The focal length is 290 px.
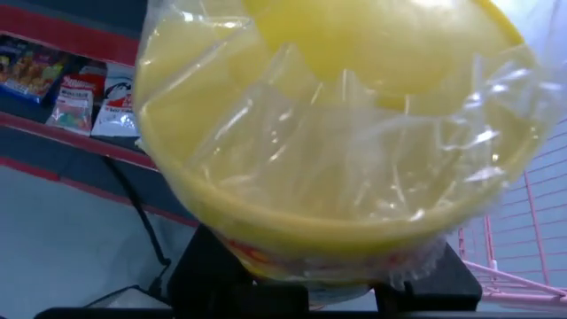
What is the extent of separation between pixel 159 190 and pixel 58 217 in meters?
0.448

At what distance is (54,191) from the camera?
1.210 meters

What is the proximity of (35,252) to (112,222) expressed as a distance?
300 mm

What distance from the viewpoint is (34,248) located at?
1.133m

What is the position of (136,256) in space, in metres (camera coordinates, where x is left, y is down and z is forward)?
(0.549, 0.363, 1.111)

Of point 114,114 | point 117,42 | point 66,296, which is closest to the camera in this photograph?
point 117,42

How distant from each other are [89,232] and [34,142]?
17.45 inches

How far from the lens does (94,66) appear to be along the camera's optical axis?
852mm

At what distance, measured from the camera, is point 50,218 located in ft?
3.851

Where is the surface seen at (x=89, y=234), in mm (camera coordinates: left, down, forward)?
(753, 287, 1144)

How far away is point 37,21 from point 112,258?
3.180 ft

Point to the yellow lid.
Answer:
(381, 49)

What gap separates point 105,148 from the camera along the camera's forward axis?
77.0 cm

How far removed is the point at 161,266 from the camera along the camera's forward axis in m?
1.097

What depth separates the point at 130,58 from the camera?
0.377 meters

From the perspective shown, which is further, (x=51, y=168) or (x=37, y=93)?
(x=51, y=168)

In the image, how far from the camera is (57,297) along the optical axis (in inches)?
41.84

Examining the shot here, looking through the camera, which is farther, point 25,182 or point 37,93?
point 25,182
